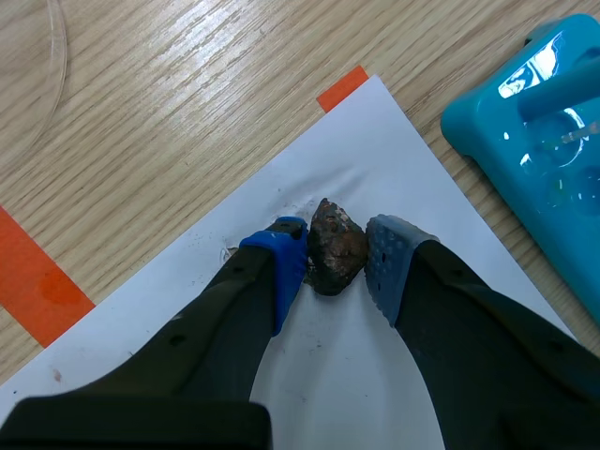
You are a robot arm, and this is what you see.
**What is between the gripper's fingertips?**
A small, rough, dark brown lump is between the two fingertips.

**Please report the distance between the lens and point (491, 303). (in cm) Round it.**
8

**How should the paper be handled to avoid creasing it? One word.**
Gently

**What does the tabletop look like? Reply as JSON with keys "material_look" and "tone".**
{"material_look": "wood grain", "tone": "light"}

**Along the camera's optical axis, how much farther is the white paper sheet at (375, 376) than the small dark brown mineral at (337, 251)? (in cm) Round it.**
2

